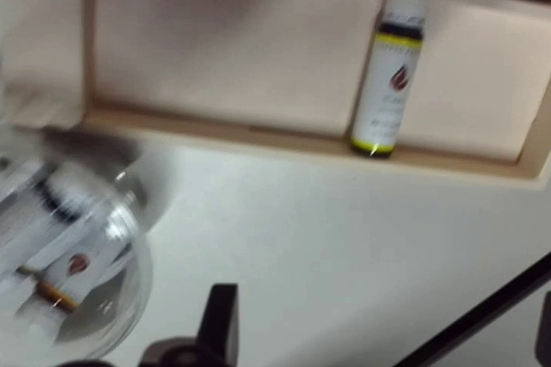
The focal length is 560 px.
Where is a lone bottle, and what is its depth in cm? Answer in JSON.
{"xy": [387, 88], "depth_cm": 28.1}
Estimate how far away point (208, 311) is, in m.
0.14
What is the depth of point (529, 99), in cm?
31.2
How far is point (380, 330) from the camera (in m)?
0.38
